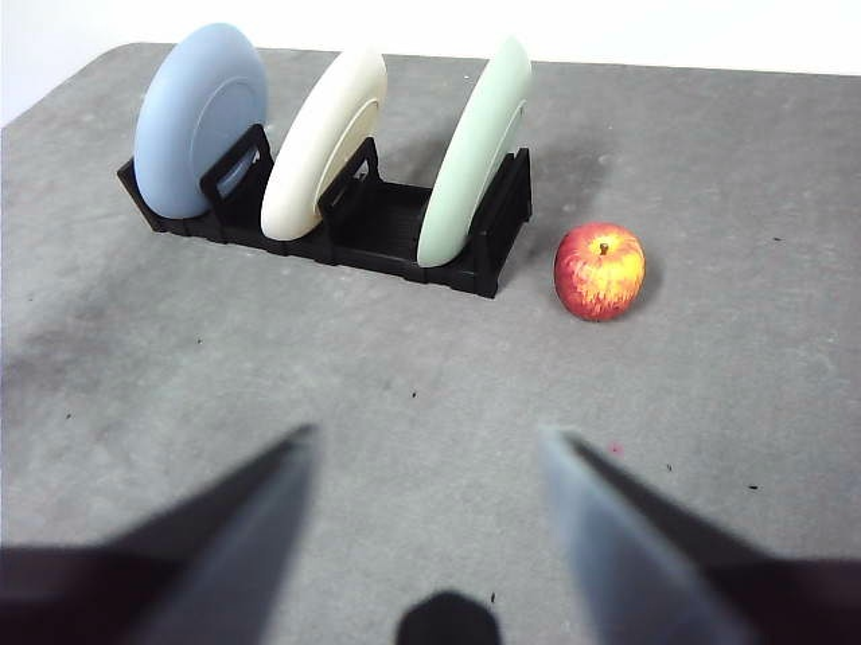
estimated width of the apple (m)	0.07
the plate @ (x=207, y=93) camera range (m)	0.53
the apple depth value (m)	0.46
